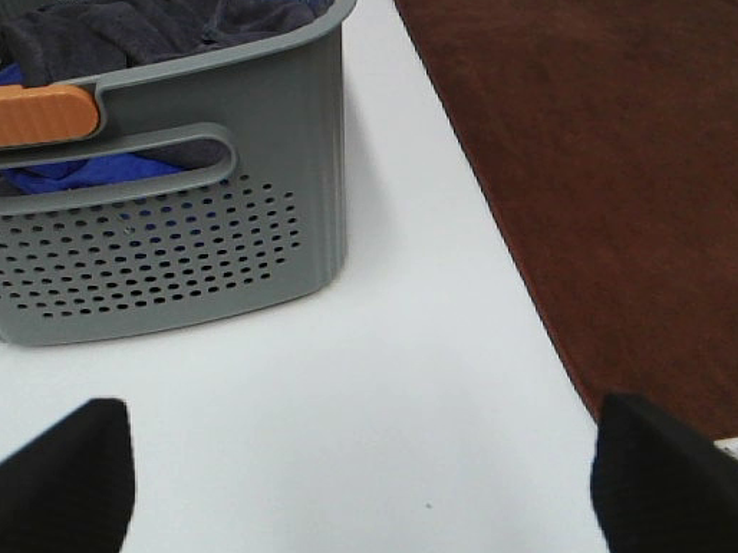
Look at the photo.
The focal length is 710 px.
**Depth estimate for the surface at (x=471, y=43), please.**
About 63.4 cm

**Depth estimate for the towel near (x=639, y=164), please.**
About 52.7 cm

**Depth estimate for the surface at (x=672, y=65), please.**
About 60.5 cm

